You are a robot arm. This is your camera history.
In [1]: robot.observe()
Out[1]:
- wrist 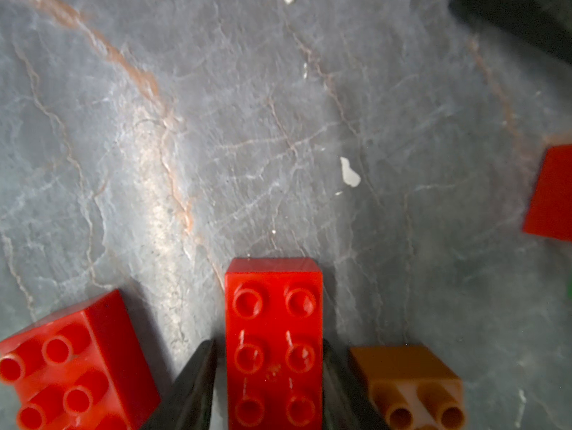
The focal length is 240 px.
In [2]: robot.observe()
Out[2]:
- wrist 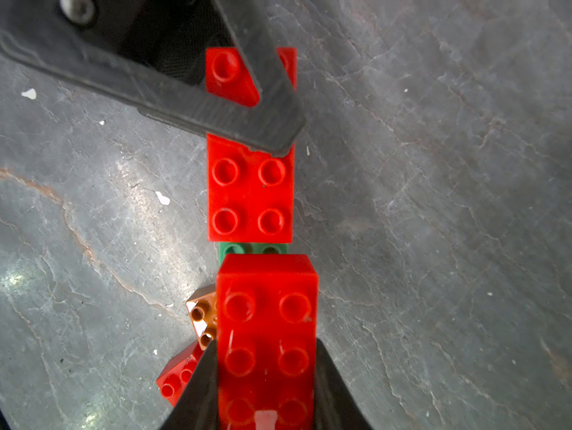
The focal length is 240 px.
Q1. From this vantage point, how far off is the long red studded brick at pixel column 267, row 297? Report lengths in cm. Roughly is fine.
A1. 7 cm

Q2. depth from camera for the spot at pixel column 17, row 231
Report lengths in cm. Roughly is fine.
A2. 16 cm

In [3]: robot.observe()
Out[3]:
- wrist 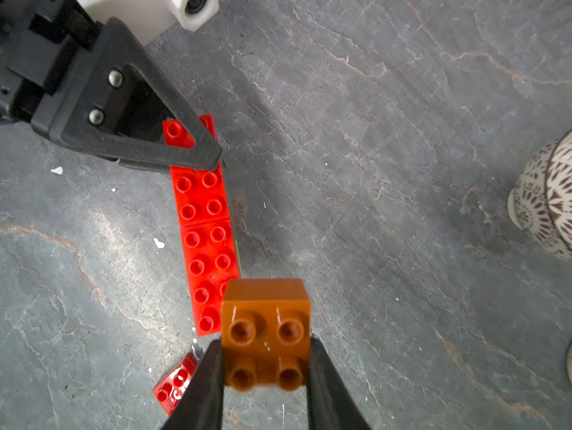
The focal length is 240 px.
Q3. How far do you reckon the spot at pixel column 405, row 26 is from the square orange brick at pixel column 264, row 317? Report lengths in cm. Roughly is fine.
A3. 32 cm

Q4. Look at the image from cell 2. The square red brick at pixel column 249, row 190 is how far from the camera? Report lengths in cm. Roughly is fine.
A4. 8 cm

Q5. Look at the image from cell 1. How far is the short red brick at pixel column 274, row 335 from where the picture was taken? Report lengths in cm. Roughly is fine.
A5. 8 cm

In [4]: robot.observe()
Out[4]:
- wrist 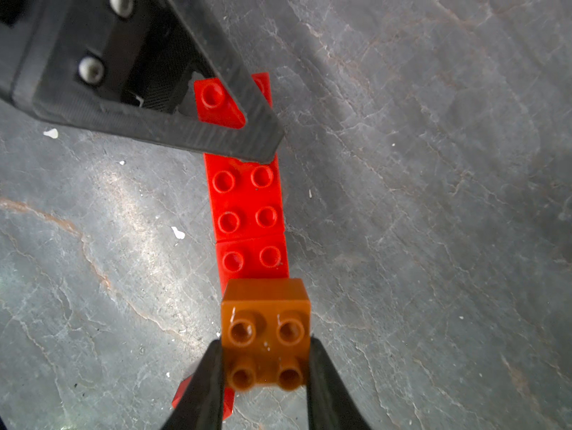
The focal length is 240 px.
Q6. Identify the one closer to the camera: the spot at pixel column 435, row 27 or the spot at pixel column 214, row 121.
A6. the spot at pixel column 214, row 121

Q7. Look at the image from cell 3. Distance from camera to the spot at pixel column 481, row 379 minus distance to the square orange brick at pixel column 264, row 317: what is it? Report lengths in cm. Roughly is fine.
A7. 16 cm

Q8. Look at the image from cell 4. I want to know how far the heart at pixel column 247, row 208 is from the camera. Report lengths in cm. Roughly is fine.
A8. 10 cm

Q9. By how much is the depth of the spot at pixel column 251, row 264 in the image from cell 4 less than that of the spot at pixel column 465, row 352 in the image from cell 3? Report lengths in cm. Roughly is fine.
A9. 14 cm

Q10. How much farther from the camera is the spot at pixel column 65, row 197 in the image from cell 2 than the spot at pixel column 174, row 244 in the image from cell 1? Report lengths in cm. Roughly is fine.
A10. 7 cm

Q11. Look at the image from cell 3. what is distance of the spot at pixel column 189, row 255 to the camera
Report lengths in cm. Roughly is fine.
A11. 14 cm

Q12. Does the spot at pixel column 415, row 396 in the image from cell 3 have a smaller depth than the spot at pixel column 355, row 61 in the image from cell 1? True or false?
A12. false

